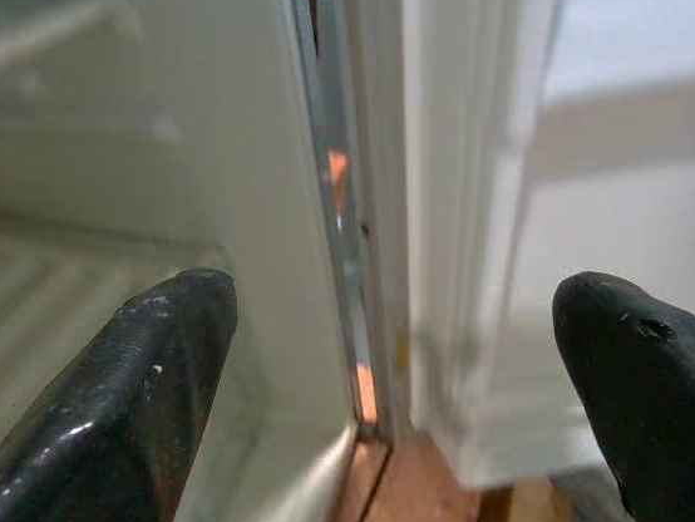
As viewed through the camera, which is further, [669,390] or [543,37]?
[543,37]

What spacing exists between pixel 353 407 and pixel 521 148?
1.172ft

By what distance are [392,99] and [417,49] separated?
0.104ft

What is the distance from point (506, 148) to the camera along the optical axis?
0.654 ft

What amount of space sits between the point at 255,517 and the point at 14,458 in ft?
1.487

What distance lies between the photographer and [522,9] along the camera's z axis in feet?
0.538

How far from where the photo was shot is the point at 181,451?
0.248 ft

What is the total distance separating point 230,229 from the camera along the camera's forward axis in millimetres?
356

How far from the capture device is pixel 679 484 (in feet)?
0.206

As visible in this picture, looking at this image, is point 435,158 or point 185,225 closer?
point 435,158

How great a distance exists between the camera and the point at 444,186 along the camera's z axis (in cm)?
26.0

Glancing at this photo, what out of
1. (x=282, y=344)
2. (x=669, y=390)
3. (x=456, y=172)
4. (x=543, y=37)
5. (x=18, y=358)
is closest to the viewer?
(x=669, y=390)

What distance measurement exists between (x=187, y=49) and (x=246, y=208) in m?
0.106

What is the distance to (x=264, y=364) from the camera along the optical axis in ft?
1.496

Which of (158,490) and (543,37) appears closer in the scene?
(158,490)

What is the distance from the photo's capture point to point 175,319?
0.073 m

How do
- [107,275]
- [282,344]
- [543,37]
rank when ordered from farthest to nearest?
1. [282,344]
2. [107,275]
3. [543,37]

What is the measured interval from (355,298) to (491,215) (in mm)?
179

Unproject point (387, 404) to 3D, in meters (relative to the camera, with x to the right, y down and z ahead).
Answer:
(0.037, 0.133, 0.464)

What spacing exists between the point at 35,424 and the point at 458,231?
0.226m

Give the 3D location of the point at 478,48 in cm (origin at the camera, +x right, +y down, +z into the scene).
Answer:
(5.0, -8.2, 19.3)

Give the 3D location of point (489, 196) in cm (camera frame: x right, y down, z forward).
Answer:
(6.2, -2.8, 21.9)

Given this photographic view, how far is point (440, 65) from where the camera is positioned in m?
0.223
